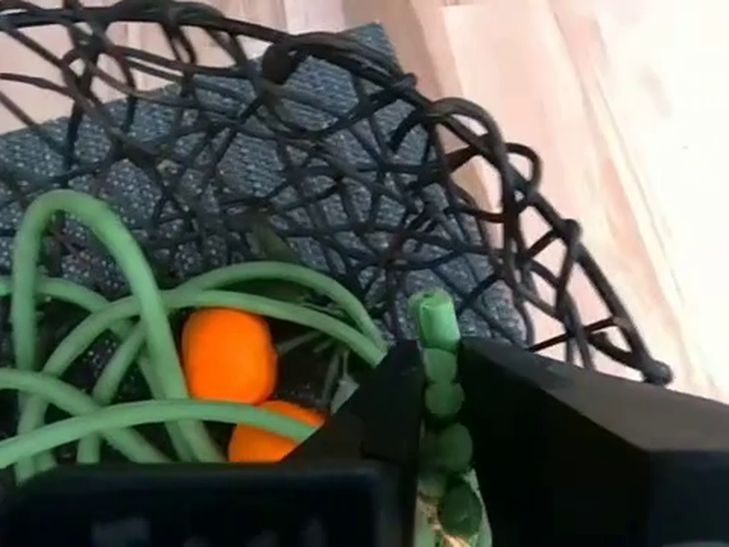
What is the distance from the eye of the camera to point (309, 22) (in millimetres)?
277

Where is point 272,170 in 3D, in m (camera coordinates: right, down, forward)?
(-0.046, -0.052, 0.251)

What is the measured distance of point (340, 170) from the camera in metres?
0.245

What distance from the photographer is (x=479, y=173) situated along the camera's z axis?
9.84 inches

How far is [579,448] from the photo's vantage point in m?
0.052

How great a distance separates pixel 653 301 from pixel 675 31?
6.48 inches

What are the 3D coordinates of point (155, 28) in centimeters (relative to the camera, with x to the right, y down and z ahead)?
(-11.5, -13.6, 27.7)

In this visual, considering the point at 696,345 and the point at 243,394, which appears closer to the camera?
the point at 243,394

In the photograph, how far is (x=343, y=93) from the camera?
262mm

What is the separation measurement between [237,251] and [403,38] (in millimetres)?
151

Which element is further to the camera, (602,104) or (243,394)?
(602,104)

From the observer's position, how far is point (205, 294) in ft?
0.607

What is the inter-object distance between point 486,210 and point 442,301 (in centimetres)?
15.3

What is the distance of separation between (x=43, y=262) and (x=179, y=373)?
0.114 metres

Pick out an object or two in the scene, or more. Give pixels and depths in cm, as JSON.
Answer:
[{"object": "green bean", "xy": [438, 398], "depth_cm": 9.2}]

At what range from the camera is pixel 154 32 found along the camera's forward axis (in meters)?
0.276

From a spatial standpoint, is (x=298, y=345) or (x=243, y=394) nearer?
(x=243, y=394)

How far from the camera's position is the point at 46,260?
233 mm
